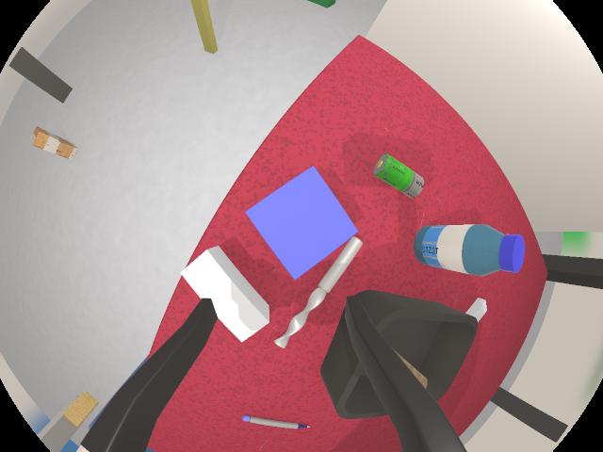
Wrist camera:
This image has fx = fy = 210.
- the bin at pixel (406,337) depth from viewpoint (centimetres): 21.0
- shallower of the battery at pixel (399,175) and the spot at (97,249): battery at pixel (399,175)
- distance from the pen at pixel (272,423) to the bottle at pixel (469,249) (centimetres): 29.1
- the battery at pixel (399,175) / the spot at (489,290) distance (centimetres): 28.0
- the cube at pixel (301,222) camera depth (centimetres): 13.8
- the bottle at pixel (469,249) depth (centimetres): 13.5
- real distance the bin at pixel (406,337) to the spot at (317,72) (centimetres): 125.4
